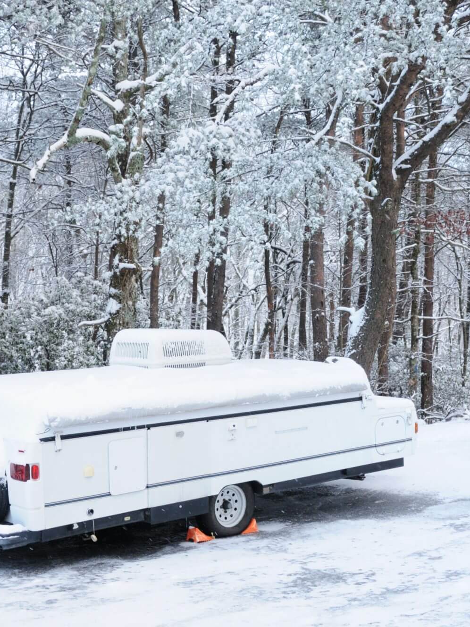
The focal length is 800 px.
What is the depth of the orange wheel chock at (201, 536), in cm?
792.2
